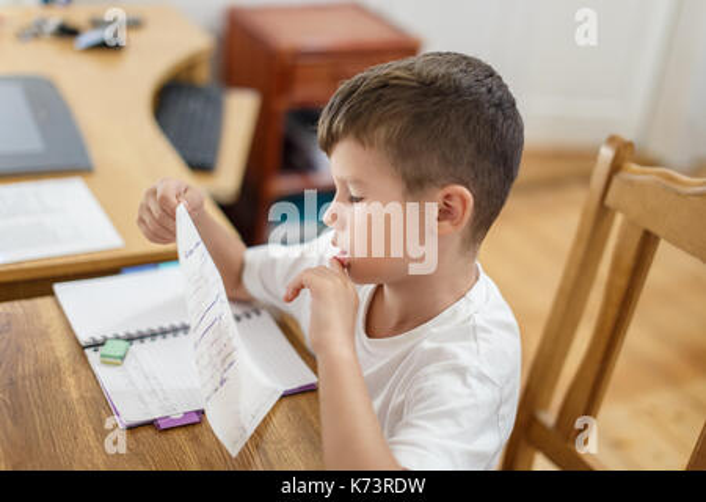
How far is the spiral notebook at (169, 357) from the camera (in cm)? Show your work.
Edge pixels: (53, 287), (315, 382)
Physical span ≈ 33.2 cm
Apparent span = sqrt((315 - 53)^2 + (382 - 287)^2) = 279 px
Focal length ≈ 810 px
Depth = focal length * physical span / apparent span = 810 * 33.2 / 279 = 96.4 cm
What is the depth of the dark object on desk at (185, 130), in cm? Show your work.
Edge pixels: (188, 82), (189, 168)
Physical span ≈ 20.0 cm
Apparent span = sqrt((189 - 188)^2 + (168 - 82)^2) = 86 px
Depth = focal length * physical span / apparent span = 810 * 20.0 / 86 = 188.4 cm
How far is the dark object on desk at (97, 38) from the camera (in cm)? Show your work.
Edge pixels: (75, 40), (125, 37)
Physical span ≈ 12.3 cm
Apparent span = sqrt((125 - 75)^2 + (40 - 37)^2) = 50 px
Depth = focal length * physical span / apparent span = 810 * 12.3 / 50 = 199.3 cm
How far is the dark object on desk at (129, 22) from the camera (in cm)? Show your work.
Edge pixels: (89, 22), (143, 22)
Physical span ≈ 14.6 cm
Apparent span = 143 - 89 = 54 px
Depth = focal length * physical span / apparent span = 810 * 14.6 / 54 = 219.0 cm
